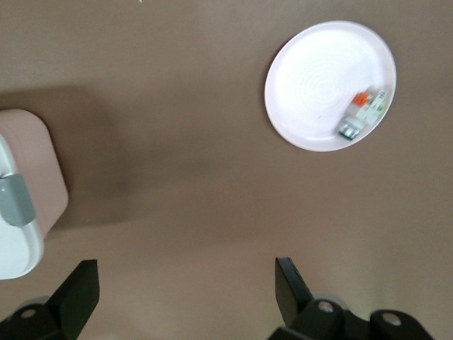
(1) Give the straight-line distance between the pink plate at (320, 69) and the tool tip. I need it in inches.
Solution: 14.8 inches
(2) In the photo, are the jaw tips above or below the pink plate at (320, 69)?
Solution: Below
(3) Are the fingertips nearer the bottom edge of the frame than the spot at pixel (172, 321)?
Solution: No
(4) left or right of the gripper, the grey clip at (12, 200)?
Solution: Left
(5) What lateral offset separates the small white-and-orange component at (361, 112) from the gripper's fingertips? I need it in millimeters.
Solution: Right 233 millimeters
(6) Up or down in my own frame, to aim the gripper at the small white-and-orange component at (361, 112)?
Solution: Up
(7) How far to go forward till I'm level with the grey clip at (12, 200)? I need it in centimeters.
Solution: 19.6 centimeters
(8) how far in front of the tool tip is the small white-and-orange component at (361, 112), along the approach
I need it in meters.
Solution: 0.268 meters
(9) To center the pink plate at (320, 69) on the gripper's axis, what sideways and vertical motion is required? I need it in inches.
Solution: Right 7.1 inches, up 6.0 inches
